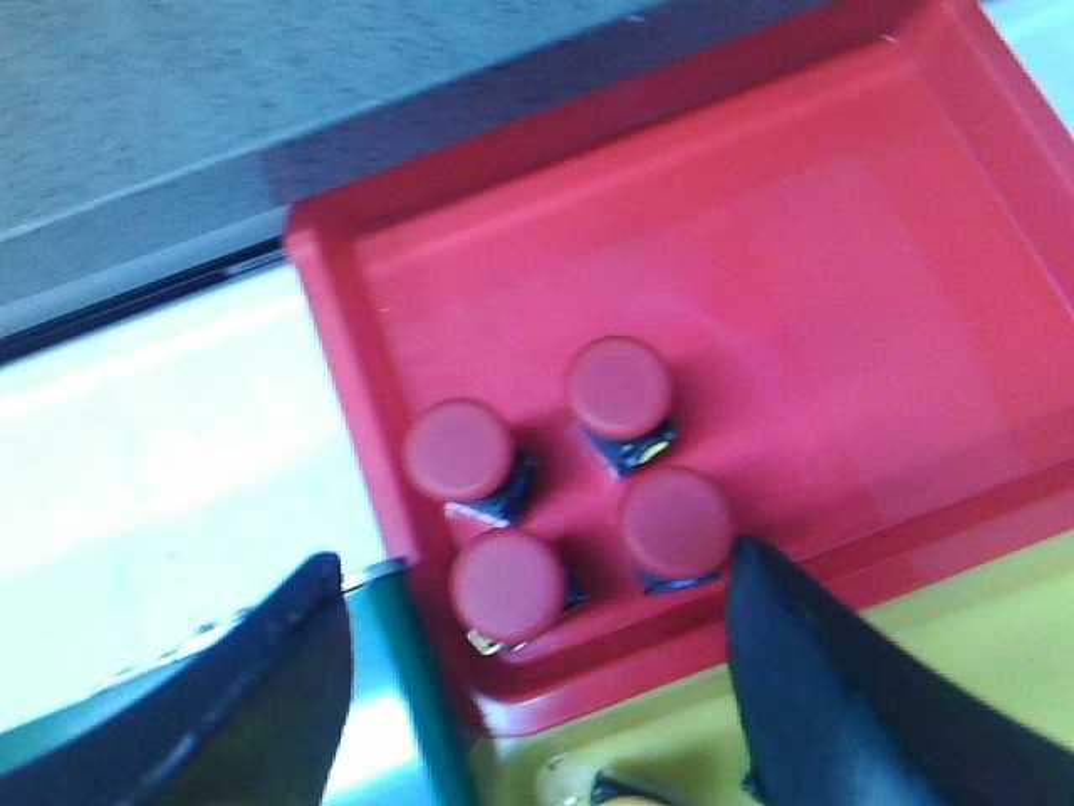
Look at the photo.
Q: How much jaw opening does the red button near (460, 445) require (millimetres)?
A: The red button near (460, 445): about 36 millimetres.
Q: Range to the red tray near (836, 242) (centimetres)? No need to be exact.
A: Estimated at 37 centimetres.
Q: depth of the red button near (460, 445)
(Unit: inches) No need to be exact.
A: That's 11 inches.
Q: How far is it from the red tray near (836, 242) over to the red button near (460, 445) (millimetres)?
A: Somewhere around 202 millimetres.
